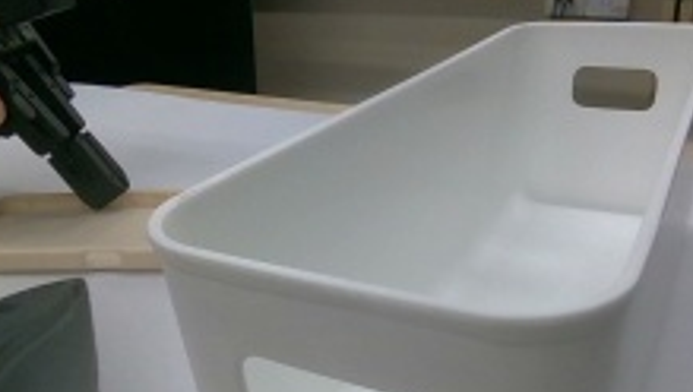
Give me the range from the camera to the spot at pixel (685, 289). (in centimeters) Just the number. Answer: 29.3
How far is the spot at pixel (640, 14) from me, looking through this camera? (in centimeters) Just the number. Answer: 141.7
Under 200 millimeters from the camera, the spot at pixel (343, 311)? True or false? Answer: true
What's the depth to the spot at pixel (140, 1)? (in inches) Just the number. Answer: 64.8
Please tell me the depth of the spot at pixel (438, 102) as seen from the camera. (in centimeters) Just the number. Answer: 26.6
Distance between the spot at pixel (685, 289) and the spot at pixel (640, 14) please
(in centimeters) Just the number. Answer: 128.0
